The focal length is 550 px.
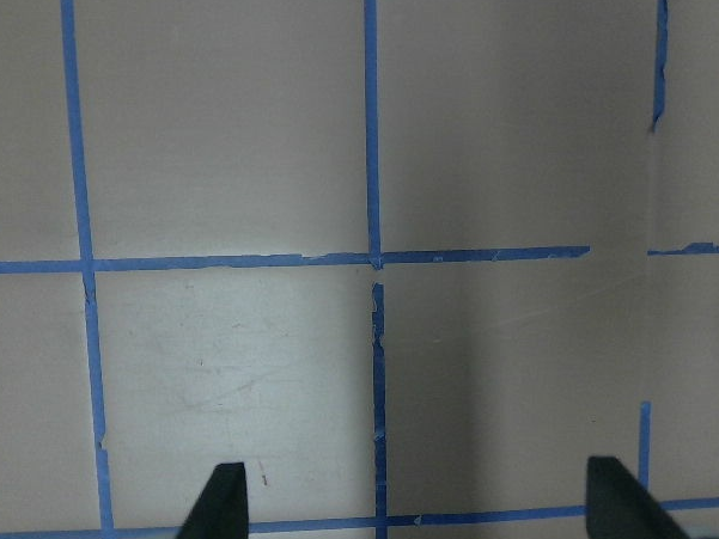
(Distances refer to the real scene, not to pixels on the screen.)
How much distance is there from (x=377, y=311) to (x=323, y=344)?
0.055m

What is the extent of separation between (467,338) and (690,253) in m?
0.210

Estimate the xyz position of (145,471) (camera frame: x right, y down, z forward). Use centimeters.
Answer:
(-18.6, 17.6, 48.5)

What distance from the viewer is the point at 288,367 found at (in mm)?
478

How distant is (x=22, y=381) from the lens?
0.471m

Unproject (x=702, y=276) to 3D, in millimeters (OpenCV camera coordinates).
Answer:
(303, 6, 481)

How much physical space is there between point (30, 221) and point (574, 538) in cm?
55.2

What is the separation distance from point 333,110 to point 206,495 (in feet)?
1.224

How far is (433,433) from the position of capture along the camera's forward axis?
0.490 meters

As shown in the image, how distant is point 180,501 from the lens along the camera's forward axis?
49.0cm

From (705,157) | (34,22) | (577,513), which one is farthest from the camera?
(577,513)

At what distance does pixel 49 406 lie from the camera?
47.5 cm

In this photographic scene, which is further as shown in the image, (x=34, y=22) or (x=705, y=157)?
(x=705, y=157)

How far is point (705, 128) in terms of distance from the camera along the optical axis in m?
0.465

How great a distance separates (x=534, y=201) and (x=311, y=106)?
20.2 cm

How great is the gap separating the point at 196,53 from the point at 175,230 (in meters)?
0.143

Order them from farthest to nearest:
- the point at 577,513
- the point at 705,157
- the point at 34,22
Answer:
the point at 577,513 → the point at 705,157 → the point at 34,22

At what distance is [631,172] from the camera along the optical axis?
0.468 meters

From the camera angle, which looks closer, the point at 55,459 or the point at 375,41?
the point at 375,41

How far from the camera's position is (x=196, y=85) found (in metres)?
0.447

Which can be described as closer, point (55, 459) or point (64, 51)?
point (64, 51)

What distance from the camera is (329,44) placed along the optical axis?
446 mm

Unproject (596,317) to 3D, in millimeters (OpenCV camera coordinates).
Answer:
(208, 42, 482)
